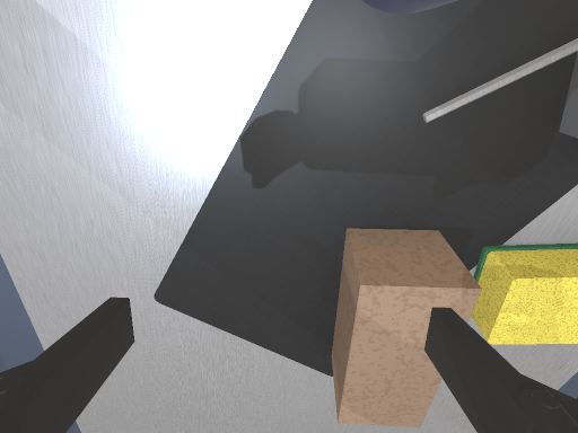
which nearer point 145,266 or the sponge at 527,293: the sponge at 527,293
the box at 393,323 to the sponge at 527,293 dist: 9.8 cm
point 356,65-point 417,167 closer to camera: point 356,65
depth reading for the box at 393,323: 18.3 cm
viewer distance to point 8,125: 19.7 cm
